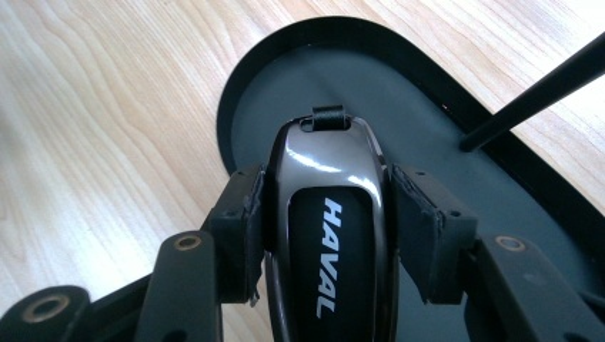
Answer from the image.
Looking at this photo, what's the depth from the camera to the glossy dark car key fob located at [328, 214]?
9 centimetres

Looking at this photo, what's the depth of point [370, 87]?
24 centimetres

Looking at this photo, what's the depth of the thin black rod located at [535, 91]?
15 centimetres

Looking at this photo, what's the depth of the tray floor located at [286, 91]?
24 centimetres

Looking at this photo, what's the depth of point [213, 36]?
26 centimetres

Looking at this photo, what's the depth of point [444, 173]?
22 centimetres

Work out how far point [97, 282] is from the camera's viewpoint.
22 centimetres

